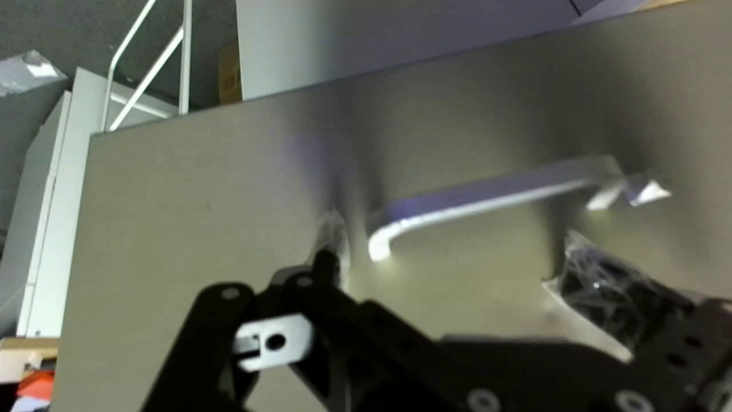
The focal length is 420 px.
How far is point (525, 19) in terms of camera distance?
18.42 inches

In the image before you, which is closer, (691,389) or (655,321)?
(691,389)

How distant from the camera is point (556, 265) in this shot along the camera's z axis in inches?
6.63

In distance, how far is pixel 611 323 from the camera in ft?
0.431

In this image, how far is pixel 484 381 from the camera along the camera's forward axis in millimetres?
73

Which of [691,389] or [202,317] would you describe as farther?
[202,317]

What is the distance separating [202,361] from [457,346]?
0.054 meters

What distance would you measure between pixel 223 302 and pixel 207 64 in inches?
62.01

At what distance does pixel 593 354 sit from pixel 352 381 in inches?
2.11

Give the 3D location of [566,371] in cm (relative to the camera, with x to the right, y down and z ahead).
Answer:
(4.1, 3.4, 8.7)

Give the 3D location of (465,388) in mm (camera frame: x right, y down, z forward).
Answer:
(16, 30, 71)

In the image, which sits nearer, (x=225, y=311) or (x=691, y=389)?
(x=691, y=389)

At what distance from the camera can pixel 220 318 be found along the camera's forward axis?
9.7cm

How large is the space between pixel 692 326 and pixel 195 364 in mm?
107

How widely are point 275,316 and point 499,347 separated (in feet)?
0.184

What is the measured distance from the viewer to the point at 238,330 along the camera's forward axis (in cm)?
9.5

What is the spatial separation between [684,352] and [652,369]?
0.043 ft

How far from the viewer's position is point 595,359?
0.296 feet

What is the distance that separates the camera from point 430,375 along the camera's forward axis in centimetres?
7.3

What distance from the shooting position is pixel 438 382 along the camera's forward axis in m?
0.072

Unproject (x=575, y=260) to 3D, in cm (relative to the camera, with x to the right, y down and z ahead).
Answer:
(7.5, 1.9, 15.3)
